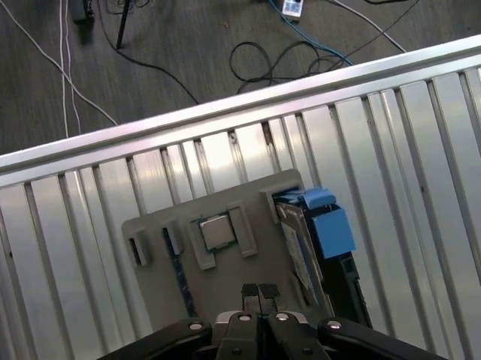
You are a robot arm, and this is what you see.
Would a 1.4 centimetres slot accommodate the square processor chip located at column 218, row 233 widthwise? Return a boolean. false
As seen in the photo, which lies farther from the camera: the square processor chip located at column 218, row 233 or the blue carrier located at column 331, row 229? Probably the square processor chip.
